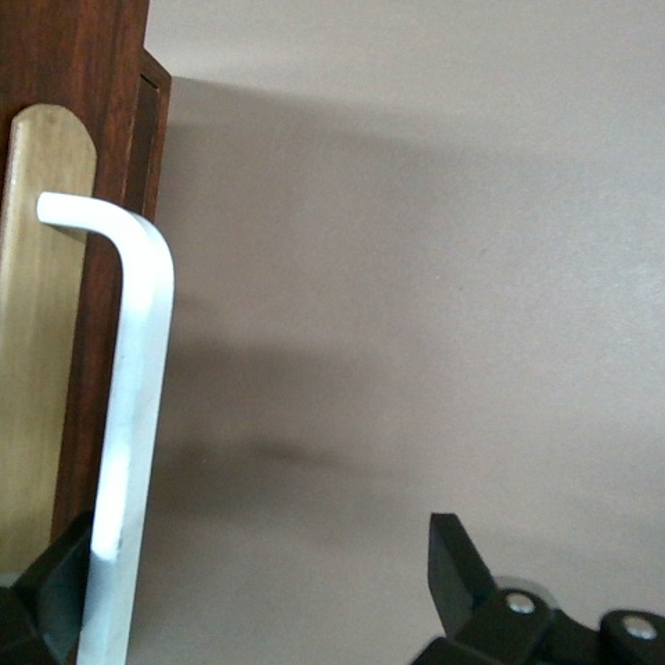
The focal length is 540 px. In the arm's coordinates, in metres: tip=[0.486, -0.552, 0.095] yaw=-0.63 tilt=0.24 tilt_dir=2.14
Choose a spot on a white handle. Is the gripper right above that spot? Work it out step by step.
White handle: at (128, 417)
Spot straight below the gripper: (331, 462)
Error right in the picture ≈ -0.021 m
Error up in the picture ≈ 0.044 m
Picture right, in the arm's axes = (cos(yaw), sin(yaw)) = (cos(-0.63), sin(-0.63)) = (0.808, -0.589)
Picture up, in the arm's axes = (-sin(yaw), cos(yaw)) = (0.589, 0.808)
Move = error right * picture right + error up * picture up = -0.021 * (0.808, -0.589) + 0.044 * (0.589, 0.808) = (0.009, 0.048) m
Target = tip + move = (0.486, -0.552) + (0.009, 0.048) = (0.495, -0.504) m
Distance to move = sqrt(0.009^2 + 0.048^2) = 0.049 m
Lined up (within 0.02 m)? 0.049 >= 0.02, so no
